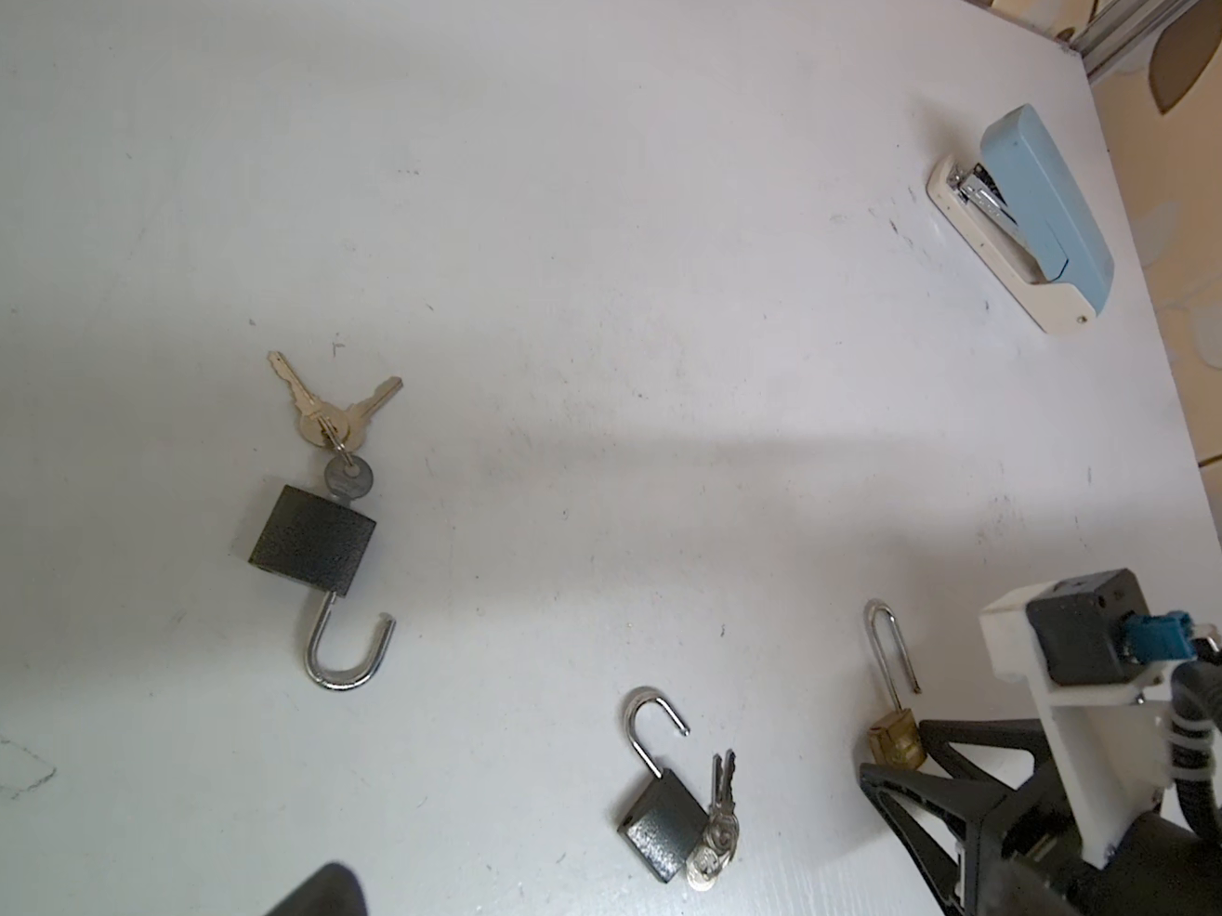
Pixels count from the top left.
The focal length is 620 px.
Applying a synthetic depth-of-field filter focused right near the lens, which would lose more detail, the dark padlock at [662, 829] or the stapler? The stapler
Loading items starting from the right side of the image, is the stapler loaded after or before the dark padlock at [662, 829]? Before
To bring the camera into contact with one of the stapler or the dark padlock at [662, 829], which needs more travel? The stapler
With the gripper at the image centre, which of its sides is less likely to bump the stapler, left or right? Left
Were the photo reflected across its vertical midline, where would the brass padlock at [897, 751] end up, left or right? Left
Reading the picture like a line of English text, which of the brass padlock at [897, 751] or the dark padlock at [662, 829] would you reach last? The brass padlock
